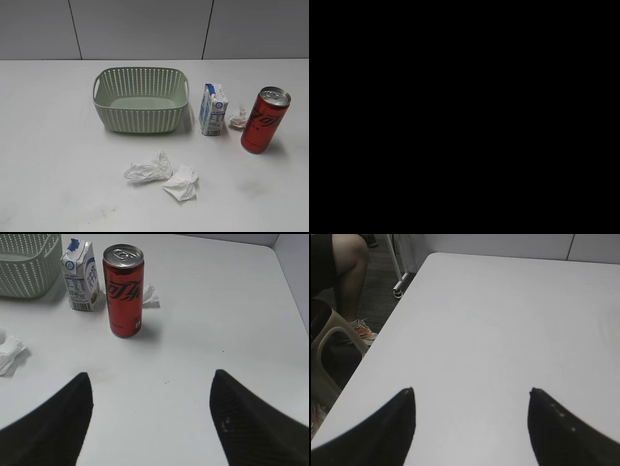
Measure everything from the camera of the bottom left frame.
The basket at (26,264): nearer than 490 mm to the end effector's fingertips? Yes.
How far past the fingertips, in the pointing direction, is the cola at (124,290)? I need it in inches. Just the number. 9.0
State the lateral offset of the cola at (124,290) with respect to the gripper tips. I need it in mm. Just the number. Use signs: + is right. -35
